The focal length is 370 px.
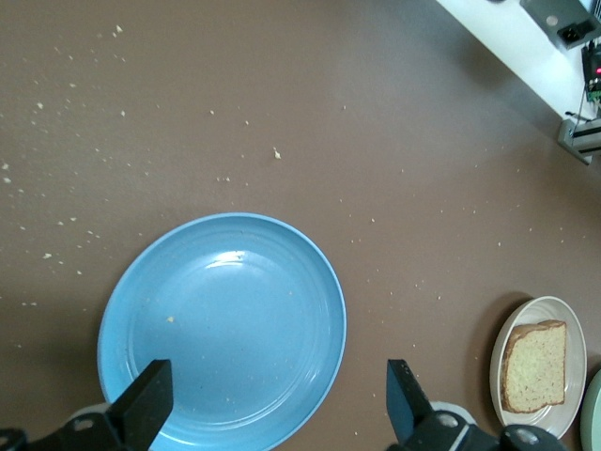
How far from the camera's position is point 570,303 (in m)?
0.55

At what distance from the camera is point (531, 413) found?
0.48 meters

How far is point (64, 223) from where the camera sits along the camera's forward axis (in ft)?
0.84

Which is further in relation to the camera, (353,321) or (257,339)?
(353,321)

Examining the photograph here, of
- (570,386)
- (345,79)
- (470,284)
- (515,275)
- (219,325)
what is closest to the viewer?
(219,325)

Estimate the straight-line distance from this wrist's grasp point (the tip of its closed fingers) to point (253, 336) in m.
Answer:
0.15

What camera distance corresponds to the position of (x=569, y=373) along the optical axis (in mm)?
520

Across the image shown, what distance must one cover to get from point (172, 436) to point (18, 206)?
19.8 centimetres

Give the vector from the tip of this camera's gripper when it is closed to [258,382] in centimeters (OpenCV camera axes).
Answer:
(-2.8, 6.9, 14.6)

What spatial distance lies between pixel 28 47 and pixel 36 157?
0.08m

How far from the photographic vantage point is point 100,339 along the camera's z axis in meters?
0.25

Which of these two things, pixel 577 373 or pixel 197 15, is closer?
pixel 197 15

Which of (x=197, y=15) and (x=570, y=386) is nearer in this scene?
(x=197, y=15)

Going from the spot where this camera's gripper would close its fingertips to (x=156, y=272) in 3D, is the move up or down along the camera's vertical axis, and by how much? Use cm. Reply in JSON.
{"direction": "up", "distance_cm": 3.0}

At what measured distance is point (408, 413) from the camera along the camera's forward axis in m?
0.12

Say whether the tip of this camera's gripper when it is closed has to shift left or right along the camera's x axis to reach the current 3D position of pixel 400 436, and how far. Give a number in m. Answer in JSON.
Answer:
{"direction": "right", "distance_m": 0.044}

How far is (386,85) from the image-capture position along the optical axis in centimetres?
39.1

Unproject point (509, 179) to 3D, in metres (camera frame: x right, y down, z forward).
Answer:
(0.275, -0.067, 0.484)

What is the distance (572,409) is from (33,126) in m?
0.71

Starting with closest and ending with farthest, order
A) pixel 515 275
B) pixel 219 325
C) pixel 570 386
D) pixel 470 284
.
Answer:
pixel 219 325 → pixel 470 284 → pixel 515 275 → pixel 570 386

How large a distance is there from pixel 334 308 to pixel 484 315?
23.9 cm

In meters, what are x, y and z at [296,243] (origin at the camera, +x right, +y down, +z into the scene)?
(-0.007, 0.012, 0.317)

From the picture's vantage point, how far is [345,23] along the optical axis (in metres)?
0.37

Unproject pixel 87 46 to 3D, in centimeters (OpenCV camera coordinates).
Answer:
(-15.9, -13.5, 26.5)

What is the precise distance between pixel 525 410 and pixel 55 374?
511mm

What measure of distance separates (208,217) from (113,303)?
8.9 centimetres

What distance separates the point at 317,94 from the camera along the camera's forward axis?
0.35 metres
